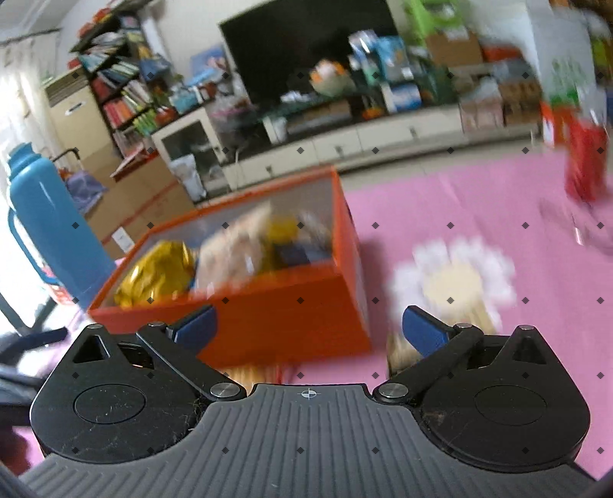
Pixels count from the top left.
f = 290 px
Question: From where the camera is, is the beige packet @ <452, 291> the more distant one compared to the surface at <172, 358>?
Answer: yes

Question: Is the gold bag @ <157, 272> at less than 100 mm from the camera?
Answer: no

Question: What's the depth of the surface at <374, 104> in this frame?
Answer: about 1427 mm

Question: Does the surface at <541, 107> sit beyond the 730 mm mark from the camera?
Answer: yes

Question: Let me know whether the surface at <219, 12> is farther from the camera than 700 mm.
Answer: yes

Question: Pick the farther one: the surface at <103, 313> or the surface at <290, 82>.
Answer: the surface at <290, 82>

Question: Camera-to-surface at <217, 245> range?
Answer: about 261 mm

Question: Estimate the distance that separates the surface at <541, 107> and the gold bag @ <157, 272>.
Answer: about 1817 mm

